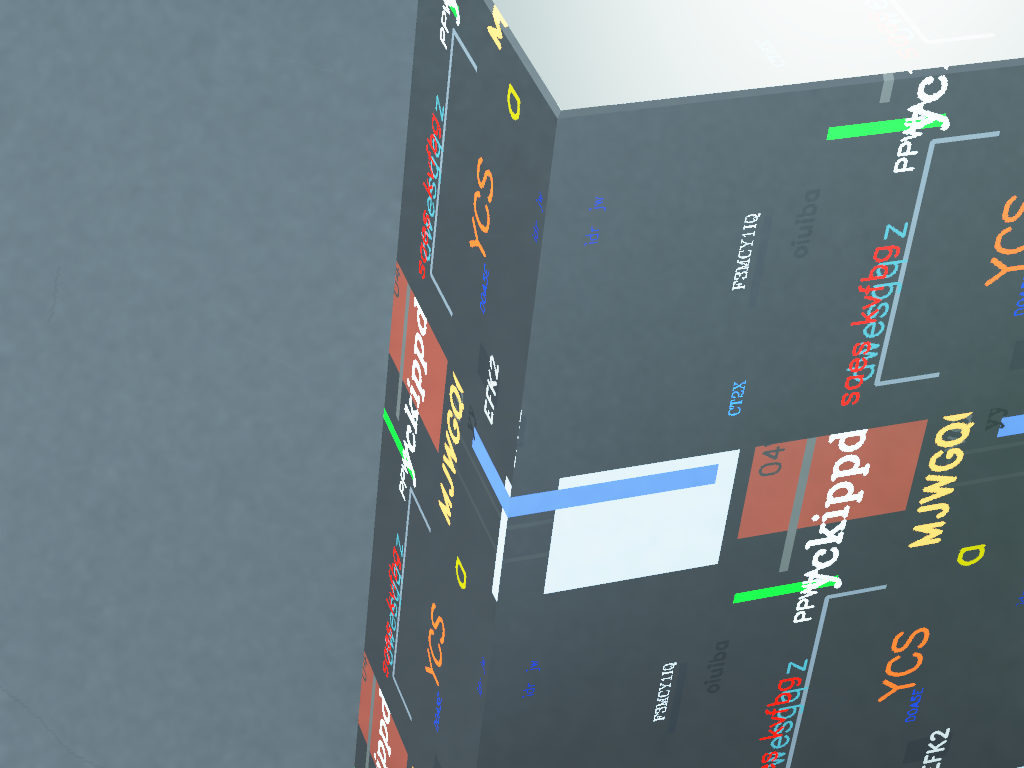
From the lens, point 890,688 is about 0.49 m away.
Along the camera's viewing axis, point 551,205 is 0.39 m out.
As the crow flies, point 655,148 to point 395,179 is 0.38 m.
